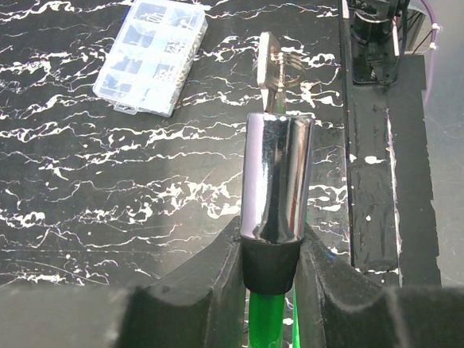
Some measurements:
the probably slick lock barrel camera distance ... 10.2 centimetres
longest side of the probably slick lock barrel ... 5.7 centimetres
the probably slick lock barrel breadth ... 2.1 centimetres
